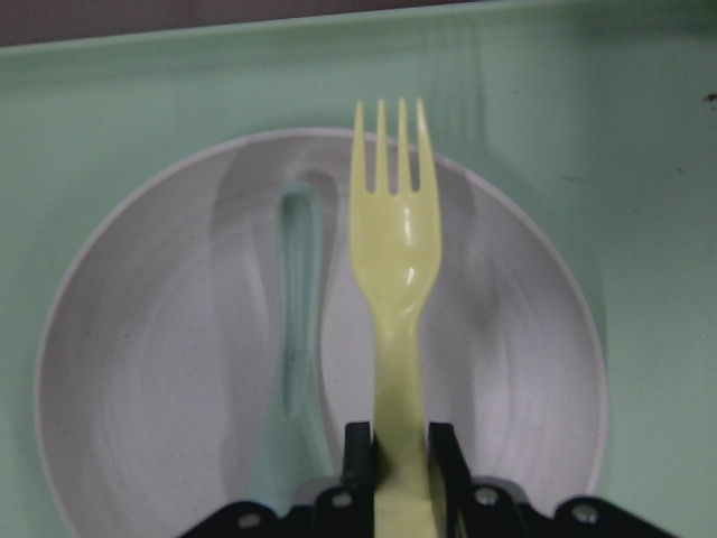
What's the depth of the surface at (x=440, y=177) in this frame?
17.5cm.
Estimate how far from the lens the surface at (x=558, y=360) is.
19.6cm.
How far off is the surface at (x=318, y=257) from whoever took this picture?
18.9cm.
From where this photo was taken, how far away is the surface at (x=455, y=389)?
20.1cm.
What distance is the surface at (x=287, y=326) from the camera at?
19.4cm.
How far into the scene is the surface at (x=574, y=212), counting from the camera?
19.8cm.
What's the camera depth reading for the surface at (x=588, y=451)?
18.6cm.
